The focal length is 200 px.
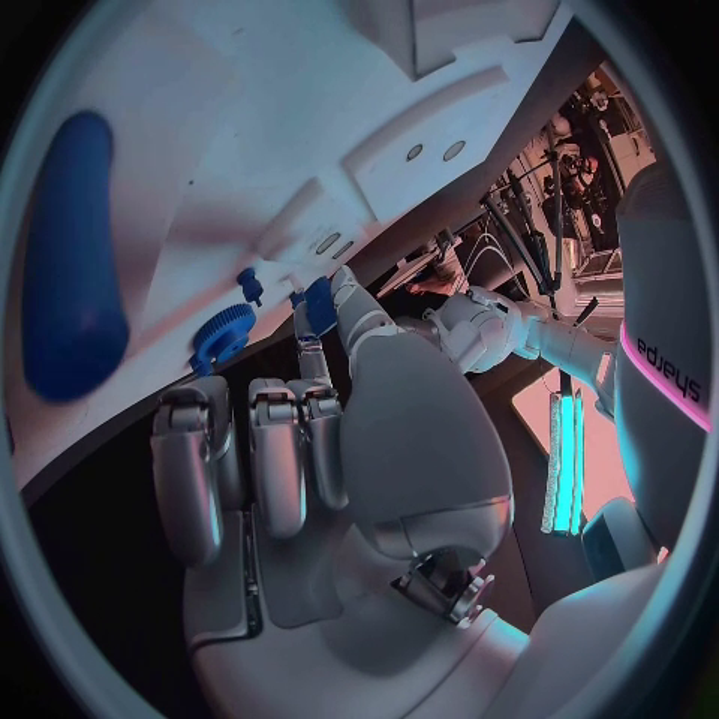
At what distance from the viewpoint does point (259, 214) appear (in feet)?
0.281

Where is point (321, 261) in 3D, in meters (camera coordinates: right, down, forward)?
(-0.031, -0.073, 0.179)

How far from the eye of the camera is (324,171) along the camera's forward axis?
0.088 m

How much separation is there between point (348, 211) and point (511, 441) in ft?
7.367

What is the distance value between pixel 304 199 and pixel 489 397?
266.4 centimetres

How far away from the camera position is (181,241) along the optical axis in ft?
0.199

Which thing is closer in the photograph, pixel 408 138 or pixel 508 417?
pixel 408 138

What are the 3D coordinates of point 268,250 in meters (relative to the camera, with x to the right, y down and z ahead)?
(-0.051, -0.052, 0.108)

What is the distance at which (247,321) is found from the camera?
16.2 cm

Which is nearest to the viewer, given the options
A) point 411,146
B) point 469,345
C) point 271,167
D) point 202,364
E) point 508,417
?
point 271,167

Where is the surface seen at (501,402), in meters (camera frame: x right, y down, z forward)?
(1.714, 0.405, 1.969)

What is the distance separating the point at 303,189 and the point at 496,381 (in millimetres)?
2867

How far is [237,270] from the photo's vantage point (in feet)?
0.368

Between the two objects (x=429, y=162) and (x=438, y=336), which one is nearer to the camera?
(x=429, y=162)

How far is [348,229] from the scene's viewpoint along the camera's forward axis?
0.153m

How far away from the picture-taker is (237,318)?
0.478 feet

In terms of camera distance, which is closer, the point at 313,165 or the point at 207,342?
the point at 313,165

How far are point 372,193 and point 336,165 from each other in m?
0.040

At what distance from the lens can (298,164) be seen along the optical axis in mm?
73

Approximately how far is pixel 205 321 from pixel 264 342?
0.863ft

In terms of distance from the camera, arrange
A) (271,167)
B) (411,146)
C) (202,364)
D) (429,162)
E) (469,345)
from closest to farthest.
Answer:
(271,167), (411,146), (429,162), (202,364), (469,345)

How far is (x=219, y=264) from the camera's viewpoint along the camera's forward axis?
9.4 centimetres

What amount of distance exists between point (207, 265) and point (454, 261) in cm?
166.8
